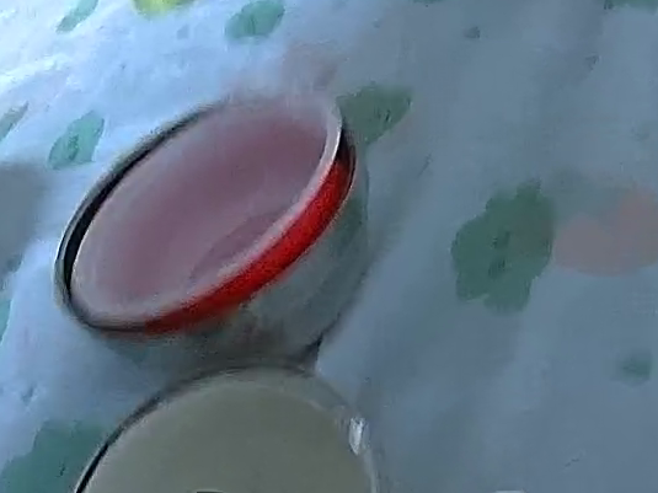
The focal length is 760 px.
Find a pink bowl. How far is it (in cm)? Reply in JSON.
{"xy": [210, 197], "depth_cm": 32.9}
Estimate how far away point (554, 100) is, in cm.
34.3
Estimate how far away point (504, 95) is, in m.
0.357
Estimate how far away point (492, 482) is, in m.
0.239
